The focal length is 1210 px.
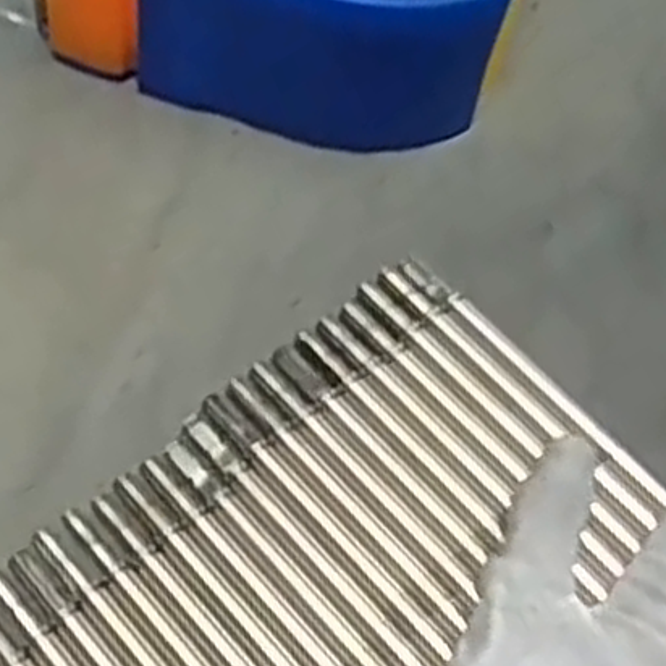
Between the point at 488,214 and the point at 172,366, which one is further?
the point at 488,214

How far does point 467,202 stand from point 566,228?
1.19 inches

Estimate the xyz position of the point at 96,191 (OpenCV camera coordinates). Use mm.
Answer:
(-70, -42, 355)

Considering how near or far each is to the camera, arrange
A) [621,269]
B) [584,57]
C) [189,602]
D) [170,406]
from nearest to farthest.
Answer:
[189,602] → [170,406] → [621,269] → [584,57]

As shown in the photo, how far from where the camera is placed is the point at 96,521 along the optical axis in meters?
0.30

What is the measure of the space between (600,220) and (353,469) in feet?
0.38

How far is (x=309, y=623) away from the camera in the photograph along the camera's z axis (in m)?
0.29

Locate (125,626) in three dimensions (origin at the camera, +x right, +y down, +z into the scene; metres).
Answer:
(-0.050, 0.071, 0.286)

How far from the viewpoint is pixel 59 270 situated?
34.0 cm

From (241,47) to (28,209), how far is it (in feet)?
0.25

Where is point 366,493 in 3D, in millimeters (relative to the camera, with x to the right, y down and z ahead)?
(8, 41, 308)

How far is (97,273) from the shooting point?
340mm

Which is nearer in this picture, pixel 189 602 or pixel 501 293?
pixel 189 602

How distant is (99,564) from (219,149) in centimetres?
13.5

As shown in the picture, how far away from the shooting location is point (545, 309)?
34.8 centimetres

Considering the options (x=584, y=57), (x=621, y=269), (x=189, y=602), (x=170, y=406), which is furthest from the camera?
(x=584, y=57)

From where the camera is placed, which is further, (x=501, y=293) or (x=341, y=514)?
(x=501, y=293)

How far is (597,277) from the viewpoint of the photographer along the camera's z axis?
1.167ft

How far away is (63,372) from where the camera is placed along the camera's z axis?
32.2 cm

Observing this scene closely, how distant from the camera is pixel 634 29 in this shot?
40.6 cm

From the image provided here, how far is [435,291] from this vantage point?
0.34 metres

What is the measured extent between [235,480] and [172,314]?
54 mm

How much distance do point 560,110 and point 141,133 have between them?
13.2cm
